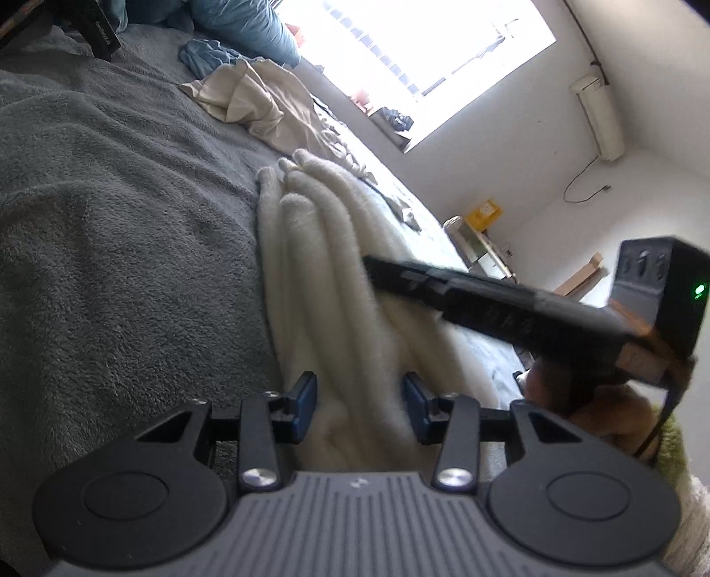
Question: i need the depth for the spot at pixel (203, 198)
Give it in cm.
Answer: 19.6

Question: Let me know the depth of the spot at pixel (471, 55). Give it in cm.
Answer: 220.8

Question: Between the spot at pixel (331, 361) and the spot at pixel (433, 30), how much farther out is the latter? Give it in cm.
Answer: 190.3

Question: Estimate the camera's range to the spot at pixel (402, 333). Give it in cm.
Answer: 16.7

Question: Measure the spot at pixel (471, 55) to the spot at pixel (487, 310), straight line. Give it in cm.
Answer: 320.9

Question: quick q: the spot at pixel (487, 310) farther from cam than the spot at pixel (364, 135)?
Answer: no

